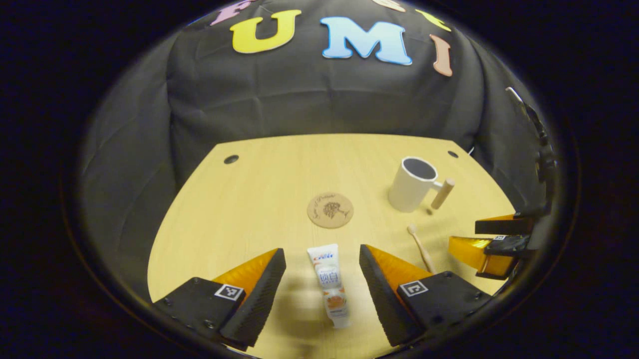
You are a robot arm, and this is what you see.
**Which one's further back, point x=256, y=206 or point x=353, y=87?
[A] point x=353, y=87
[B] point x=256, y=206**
[A]

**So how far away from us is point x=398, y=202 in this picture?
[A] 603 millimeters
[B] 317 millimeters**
[B]

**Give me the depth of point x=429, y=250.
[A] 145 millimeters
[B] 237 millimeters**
[B]

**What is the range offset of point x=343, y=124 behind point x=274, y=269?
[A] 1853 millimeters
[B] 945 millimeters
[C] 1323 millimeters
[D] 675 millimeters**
[D]

